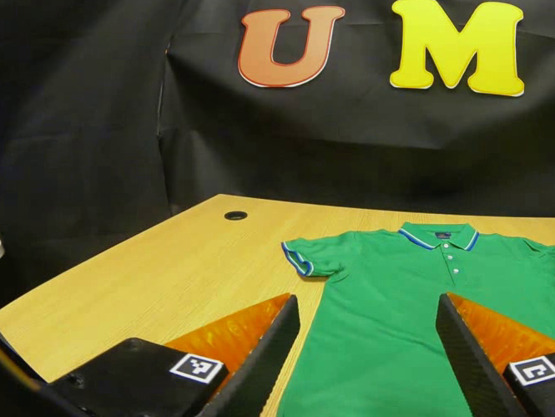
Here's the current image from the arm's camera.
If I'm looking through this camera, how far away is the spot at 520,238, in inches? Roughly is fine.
around 14 inches
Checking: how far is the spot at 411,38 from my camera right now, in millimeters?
around 471 millimeters
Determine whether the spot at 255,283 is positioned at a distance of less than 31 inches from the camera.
yes
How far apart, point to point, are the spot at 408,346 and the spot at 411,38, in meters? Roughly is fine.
around 0.72 meters
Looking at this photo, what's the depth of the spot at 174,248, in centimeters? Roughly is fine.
around 50 centimeters
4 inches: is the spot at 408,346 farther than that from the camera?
yes
